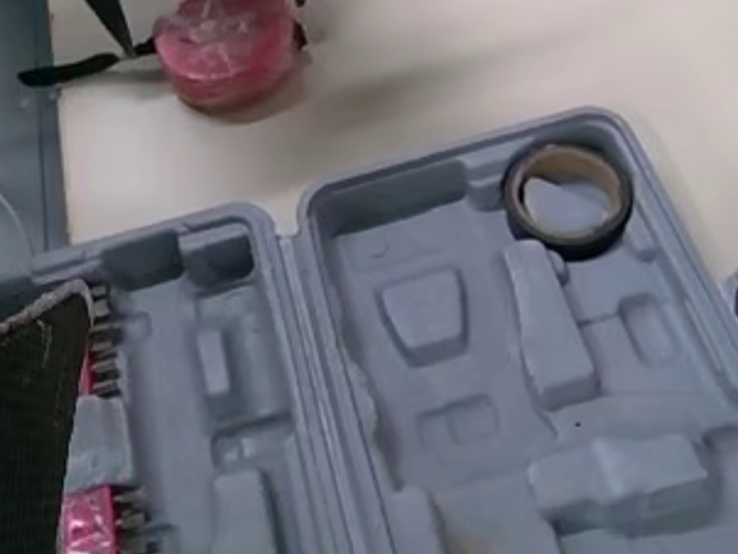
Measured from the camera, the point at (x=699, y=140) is 35.1 centimetres away.
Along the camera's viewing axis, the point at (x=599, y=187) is 33.9 centimetres out.
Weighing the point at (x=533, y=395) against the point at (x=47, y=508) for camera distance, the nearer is the point at (x=47, y=508).
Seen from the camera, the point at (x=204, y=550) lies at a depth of 28.8 centimetres.
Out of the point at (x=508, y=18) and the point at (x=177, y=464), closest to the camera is the point at (x=177, y=464).
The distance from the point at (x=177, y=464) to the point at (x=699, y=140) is 21.6 centimetres.
